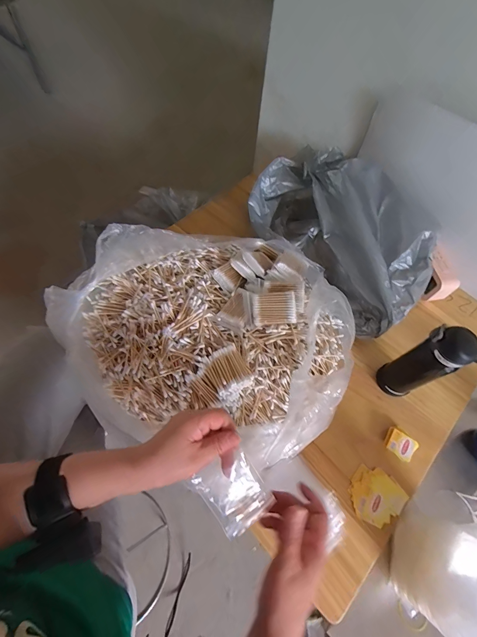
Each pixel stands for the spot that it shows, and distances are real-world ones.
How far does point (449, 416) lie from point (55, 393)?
749mm

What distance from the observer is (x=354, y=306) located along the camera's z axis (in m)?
0.651

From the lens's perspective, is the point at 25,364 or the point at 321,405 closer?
the point at 321,405

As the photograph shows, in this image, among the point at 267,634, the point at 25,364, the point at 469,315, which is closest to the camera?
the point at 267,634

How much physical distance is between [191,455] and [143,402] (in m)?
0.187

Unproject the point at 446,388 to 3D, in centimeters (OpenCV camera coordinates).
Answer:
(42.6, 14.3, 61.9)

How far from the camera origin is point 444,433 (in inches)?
22.97

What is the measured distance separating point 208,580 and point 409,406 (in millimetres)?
767

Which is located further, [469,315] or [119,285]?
[469,315]

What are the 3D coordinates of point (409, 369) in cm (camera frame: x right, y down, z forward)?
(30.8, 9.1, 54.4)

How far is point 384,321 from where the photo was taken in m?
0.594

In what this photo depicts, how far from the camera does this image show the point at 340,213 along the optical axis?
2.185ft

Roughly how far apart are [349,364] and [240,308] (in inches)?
8.60

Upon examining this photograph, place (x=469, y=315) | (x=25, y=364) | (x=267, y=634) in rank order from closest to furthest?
1. (x=267, y=634)
2. (x=25, y=364)
3. (x=469, y=315)

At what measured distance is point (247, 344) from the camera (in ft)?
1.722

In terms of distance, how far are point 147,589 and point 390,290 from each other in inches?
39.54

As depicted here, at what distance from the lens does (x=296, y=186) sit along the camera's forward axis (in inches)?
30.48

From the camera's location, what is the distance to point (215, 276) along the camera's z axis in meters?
0.582

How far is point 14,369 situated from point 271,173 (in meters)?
0.685

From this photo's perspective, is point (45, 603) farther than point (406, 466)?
No

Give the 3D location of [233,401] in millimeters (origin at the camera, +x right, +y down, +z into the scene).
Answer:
(-8, 133, 482)

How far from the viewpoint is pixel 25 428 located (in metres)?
0.511

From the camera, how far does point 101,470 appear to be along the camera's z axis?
0.315 metres
